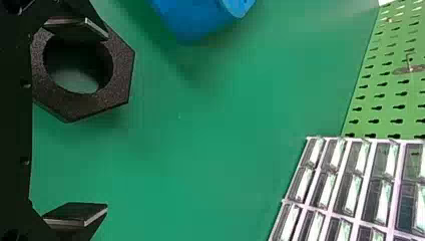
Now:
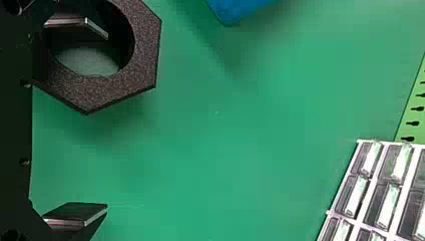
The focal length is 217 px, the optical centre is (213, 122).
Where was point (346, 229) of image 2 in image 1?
[296, 212]
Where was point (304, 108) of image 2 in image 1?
[257, 112]
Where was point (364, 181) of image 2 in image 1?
[310, 171]
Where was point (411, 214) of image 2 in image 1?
[343, 193]
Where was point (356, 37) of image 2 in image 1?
[301, 50]
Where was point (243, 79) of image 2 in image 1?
[202, 89]
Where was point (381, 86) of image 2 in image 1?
[325, 91]
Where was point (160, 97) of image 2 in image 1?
[131, 106]
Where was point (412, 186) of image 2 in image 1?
[345, 172]
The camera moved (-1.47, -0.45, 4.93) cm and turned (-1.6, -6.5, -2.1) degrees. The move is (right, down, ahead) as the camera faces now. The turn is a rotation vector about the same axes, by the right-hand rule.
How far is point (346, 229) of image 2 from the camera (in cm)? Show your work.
Match in image 1: (296, 212)
Lens distortion: small
Corrected for the turn = (296, 212) rotated by (1.6, 6.5, 2.1) degrees = (321, 213)
Disparity in x = 321 - 346 = -25 px
Pixels from centre = 321 - 213 = 108 px
Depth = (focal length · move right - pixels from centre · move ahead) / disparity = (217 · (-1.47) - 108 · 4.93) / (-25) = (-318.99 - 532.44) / (-25) = -851.43 / (-25) = 34.1 cm
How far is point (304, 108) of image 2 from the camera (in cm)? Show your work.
Match in image 1: (257, 112)
Lens distortion: small
Corrected for the turn = (257, 112) rotated by (1.6, 6.5, 2.1) degrees = (284, 108)
Disparity in x = 284 - 304 = -20 px
Pixels from centre = 284 - 213 = 71 px
Depth = (focal length · move right - pixels from centre · move ahead) / disparity = (217 · (-1.47) - 71 · 4.93) / (-20) = (-318.99 - 350.03) / (-20) = -669.02 / (-20) = 33.5 cm
